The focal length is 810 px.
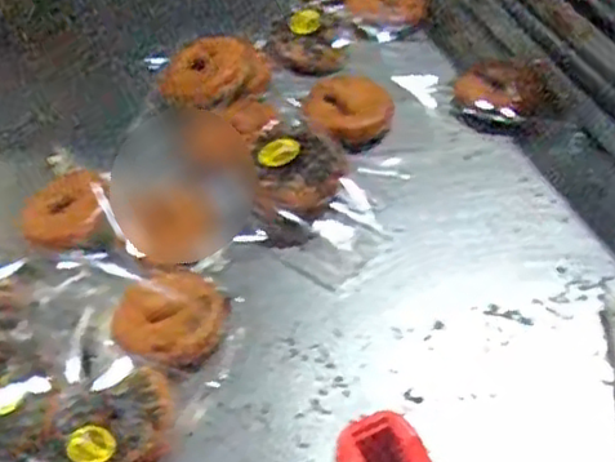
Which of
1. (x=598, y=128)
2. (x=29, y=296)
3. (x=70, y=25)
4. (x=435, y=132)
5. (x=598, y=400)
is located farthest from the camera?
(x=70, y=25)

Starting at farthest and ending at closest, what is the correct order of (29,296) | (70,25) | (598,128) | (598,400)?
(70,25), (598,128), (29,296), (598,400)

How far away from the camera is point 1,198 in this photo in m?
1.02

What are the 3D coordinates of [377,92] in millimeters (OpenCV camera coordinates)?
(83, -165, 964)

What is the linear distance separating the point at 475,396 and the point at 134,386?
29.9 cm

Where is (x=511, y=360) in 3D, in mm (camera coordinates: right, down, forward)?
(185, 118, 730)

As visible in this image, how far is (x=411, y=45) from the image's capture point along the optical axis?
1.03 meters

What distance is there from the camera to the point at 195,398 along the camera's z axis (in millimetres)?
732

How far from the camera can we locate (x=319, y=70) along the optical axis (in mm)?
1020

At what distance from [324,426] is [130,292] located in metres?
0.22

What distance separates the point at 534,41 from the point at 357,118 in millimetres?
227

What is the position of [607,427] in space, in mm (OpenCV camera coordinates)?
(249, 163, 664)

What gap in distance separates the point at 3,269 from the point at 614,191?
61.7 cm

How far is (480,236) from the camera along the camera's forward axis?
2.691ft

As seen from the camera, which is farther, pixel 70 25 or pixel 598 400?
pixel 70 25

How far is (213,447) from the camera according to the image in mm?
711

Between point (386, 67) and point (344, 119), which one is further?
point (386, 67)

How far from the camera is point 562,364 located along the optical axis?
72.3 centimetres

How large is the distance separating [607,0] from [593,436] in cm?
41.7

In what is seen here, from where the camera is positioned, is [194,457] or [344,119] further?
[344,119]

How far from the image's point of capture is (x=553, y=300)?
30.57 inches

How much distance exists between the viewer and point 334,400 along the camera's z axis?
719 mm

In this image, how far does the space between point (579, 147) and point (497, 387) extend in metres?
0.32
